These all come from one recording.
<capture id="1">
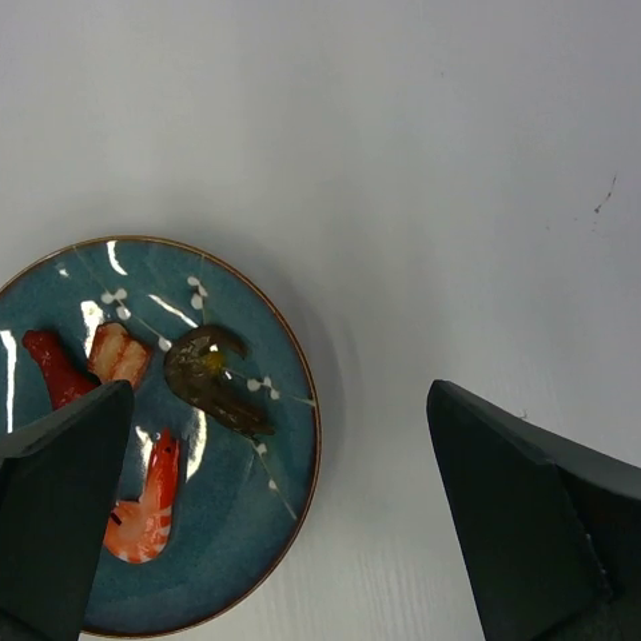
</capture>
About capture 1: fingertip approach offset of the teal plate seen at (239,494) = 3.3 cm
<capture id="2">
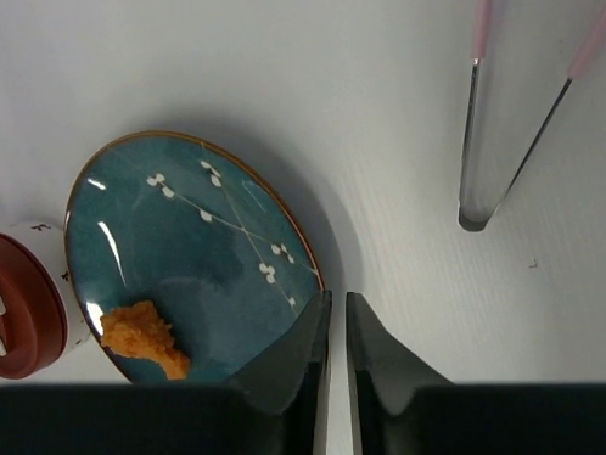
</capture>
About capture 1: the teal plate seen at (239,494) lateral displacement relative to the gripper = Left: 2.3 cm
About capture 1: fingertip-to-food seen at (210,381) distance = 14.5 cm
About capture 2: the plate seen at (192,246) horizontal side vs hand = Left
